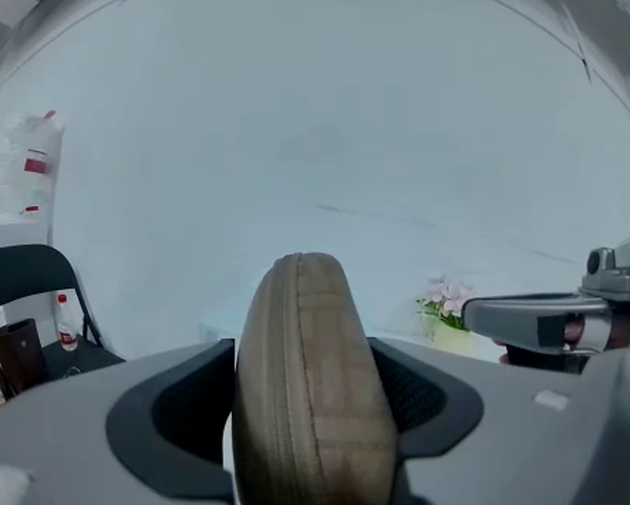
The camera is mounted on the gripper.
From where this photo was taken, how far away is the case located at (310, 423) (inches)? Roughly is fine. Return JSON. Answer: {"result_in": 2}
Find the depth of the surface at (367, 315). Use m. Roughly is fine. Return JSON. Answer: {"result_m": 0.58}
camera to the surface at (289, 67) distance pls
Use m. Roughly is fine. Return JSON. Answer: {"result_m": 0.50}
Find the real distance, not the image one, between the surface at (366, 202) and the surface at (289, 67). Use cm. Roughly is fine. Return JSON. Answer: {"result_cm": 45}
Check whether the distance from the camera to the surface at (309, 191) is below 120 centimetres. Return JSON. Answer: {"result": true}
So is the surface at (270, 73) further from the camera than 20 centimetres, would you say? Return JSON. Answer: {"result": true}
